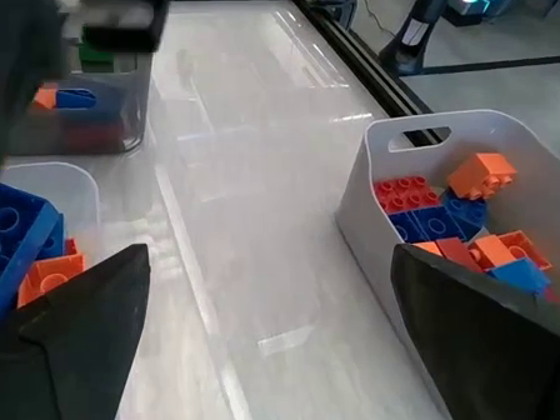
<question>How far does the hand have to reach forward to get level with the orange block at pixel (485, 173)? Tell me briefly.</question>
<answer>About 7.4 inches, forward only.</answer>
<question>After a 3 inches push forward along its pointing axis, is the end effector still shy of the red block at pixel (451, 248)?</question>
<answer>Yes.</answer>
<question>Where is the red block at pixel (451, 248) left-right relative to the gripper fingers, and how far? Tell me briefly.</question>
<answer>Just about 5.6 inches to the right.</answer>
<question>For the orange block at pixel (485, 173), what's the left/right correction for the gripper? Tell me briefly.</question>
<answer>About 7.0 inches to the right, I think.</answer>
